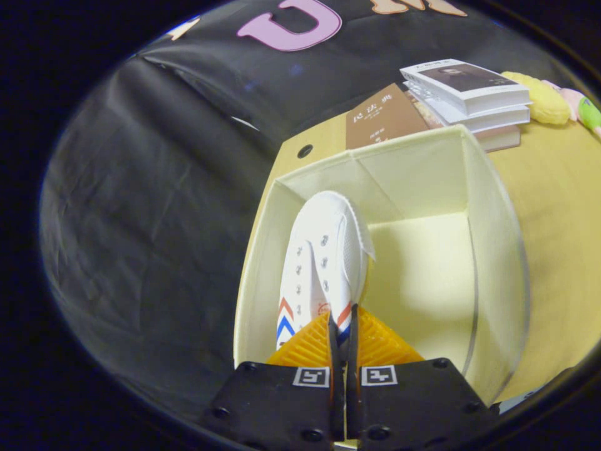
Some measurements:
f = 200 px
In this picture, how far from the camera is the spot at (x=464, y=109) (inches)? ~6.9 inches
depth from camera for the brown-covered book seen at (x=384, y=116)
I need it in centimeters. ~31.8 centimeters
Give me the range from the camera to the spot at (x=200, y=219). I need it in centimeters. ~66.9 centimeters
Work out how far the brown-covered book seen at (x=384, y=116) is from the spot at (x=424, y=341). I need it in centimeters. ~43.2 centimeters
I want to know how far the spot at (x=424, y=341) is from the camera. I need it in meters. ~0.179 meters
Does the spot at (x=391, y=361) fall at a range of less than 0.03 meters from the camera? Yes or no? no
